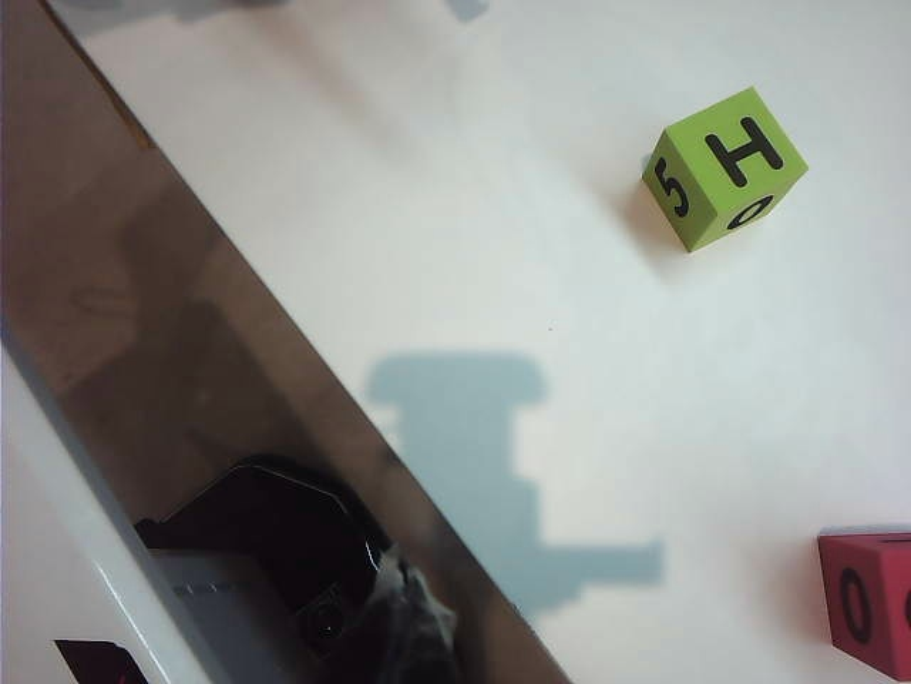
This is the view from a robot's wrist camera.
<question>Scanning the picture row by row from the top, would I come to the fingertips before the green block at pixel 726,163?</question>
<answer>no</answer>
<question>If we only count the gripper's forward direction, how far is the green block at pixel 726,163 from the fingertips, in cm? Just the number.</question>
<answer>24.9</answer>
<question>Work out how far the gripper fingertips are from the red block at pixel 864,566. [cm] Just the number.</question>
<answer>26.2</answer>
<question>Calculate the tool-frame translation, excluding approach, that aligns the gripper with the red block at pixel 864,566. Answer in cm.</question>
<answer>17.7 right; 14.5 down</answer>
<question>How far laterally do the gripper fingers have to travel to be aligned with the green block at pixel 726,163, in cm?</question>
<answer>12.9 right</answer>
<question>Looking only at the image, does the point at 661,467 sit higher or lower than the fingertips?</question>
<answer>higher</answer>
